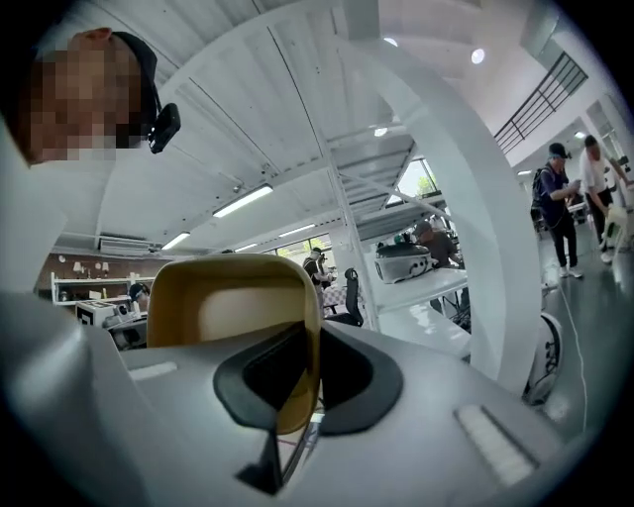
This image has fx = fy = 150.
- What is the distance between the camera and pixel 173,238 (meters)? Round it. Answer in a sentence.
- Along the camera's viewing axis, pixel 173,238 is 2.8 meters out.
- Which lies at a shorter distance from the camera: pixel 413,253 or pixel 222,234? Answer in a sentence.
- Pixel 413,253 and pixel 222,234 differ in depth, and the closer of them is pixel 413,253.
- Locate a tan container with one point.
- 232,293
